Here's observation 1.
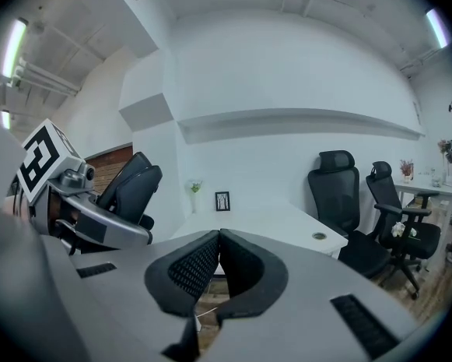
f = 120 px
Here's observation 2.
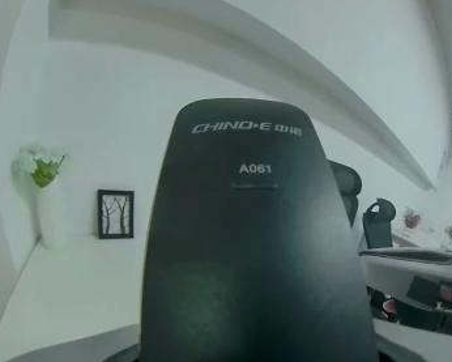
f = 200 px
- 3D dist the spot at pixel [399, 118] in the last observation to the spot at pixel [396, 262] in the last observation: 1454mm.
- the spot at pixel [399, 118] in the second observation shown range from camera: 1020mm.
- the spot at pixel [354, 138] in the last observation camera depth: 1069mm.
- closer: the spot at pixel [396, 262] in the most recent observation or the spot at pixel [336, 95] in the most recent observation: The spot at pixel [396, 262] in the most recent observation.
